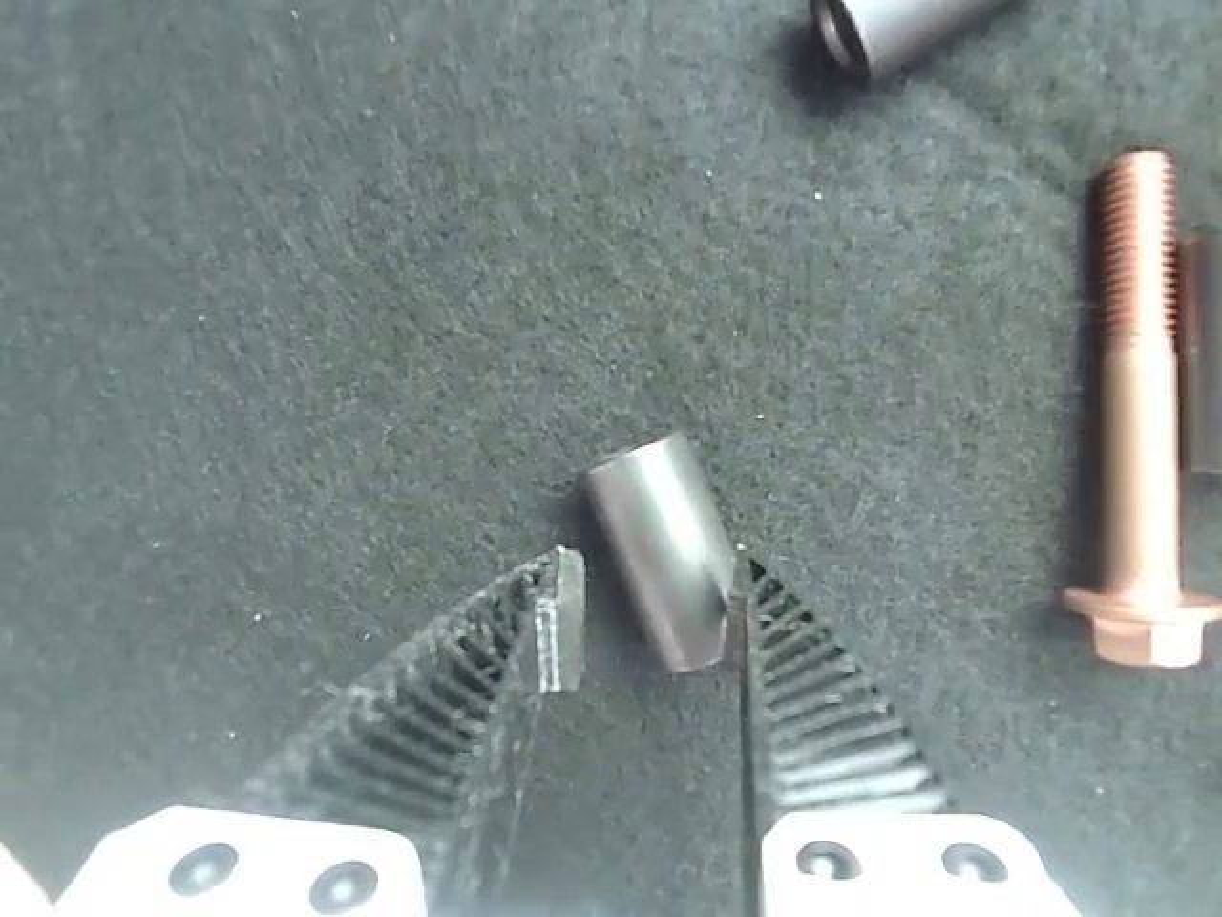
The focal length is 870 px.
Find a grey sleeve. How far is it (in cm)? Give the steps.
Position in the image: (659, 551)
Edge pixels: (630, 450), (719, 659)
Apparent size = √((719 - 630)² + (659 - 450)²) = 227 px
Actual size ≈ 3.7 cm
Distance = focal length · actual size / apparent size = 870 · 3.7 / 227 = 14.2 cm
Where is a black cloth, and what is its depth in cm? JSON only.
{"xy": [289, 287], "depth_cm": 17.0}
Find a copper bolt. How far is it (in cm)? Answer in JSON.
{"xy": [1140, 402], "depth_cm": 14.7}
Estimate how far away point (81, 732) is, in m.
0.18
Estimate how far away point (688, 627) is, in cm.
13.8
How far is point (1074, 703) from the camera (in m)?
0.15
